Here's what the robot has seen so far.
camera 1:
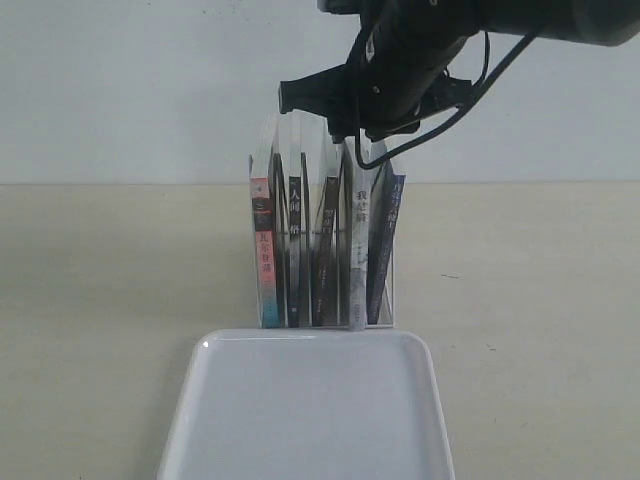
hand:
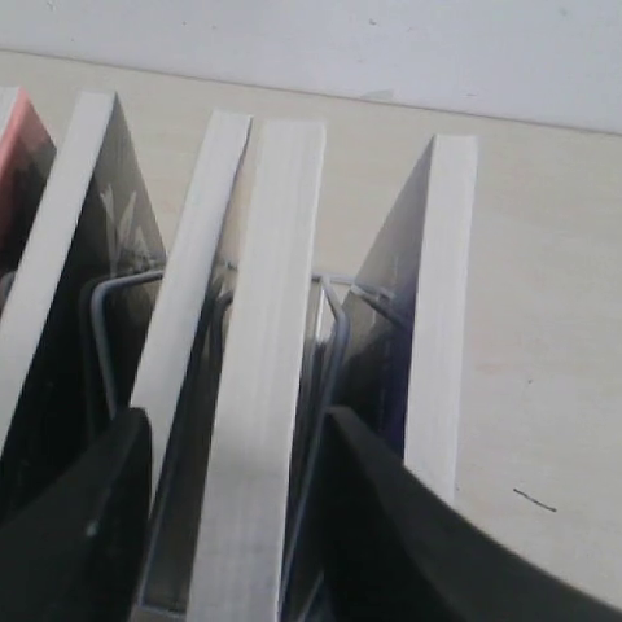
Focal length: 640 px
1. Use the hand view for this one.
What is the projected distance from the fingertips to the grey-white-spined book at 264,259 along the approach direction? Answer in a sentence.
Projected onto the approach axis, the distance from the fingertips to the grey-white-spined book at 264,259 comes to 4.6 cm.
